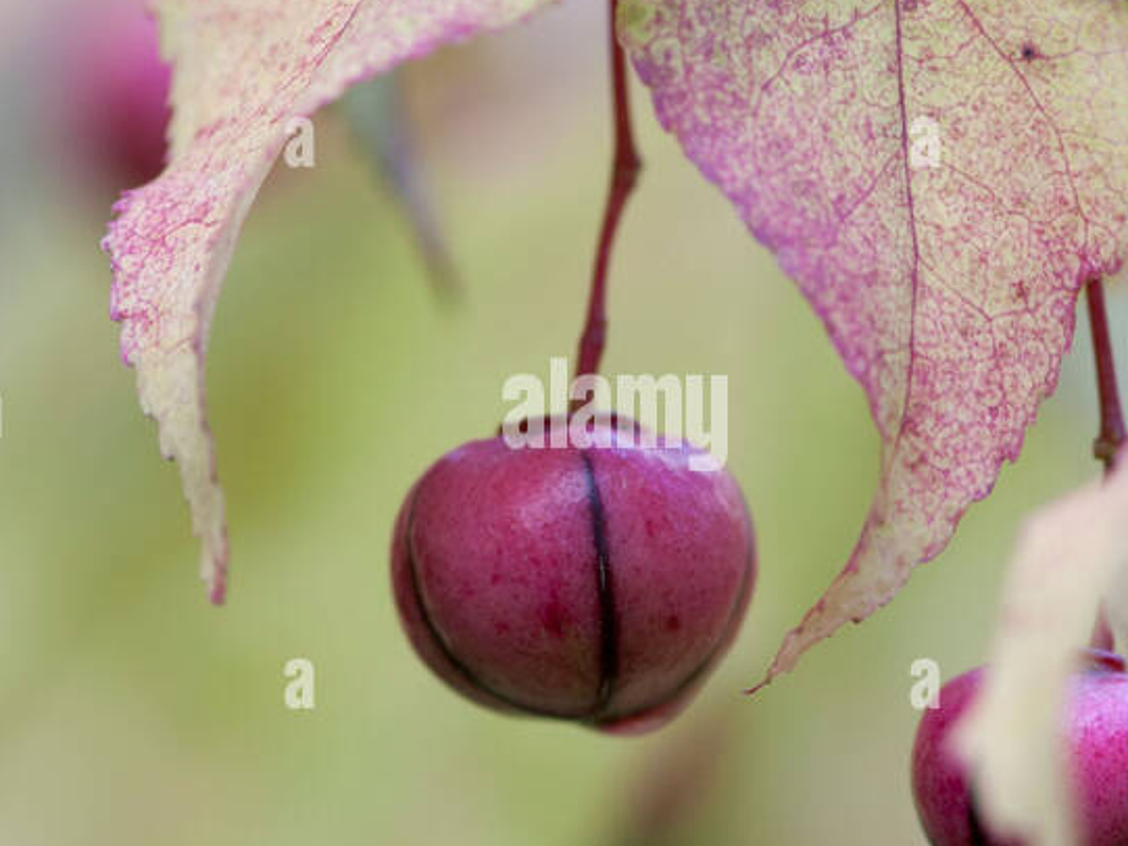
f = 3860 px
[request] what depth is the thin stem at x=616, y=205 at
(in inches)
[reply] 5.2 inches
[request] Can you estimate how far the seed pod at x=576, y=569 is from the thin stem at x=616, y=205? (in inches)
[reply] 0.5 inches
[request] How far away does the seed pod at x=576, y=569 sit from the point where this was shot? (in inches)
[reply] 5.1 inches
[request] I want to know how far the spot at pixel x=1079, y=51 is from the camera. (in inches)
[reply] 4.6 inches
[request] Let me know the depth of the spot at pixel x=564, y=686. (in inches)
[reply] 5.2 inches
